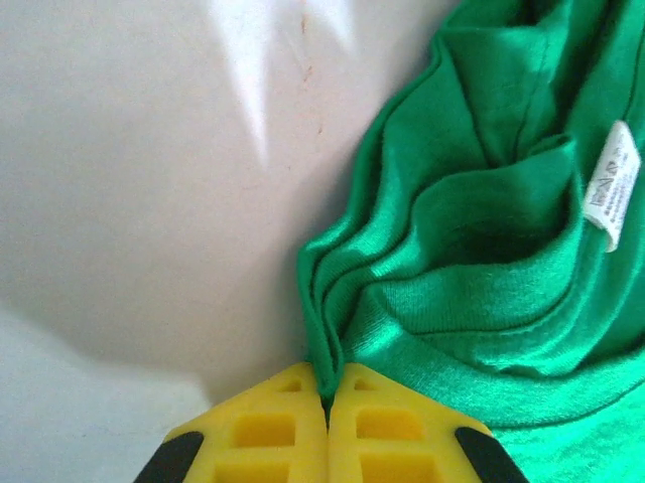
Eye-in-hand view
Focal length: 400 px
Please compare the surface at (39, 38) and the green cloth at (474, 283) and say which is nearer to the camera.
The surface at (39, 38), by the look of it.
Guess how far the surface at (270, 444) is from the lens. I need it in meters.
Looks like 0.072 m.
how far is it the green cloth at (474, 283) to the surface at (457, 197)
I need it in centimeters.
They're about 2.1 cm apart.
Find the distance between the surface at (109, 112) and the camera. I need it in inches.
Roughly 2.7 in from the viewpoint.
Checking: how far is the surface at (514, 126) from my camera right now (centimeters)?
It's 9.8 cm away.
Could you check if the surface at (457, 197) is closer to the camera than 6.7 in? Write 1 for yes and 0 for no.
1
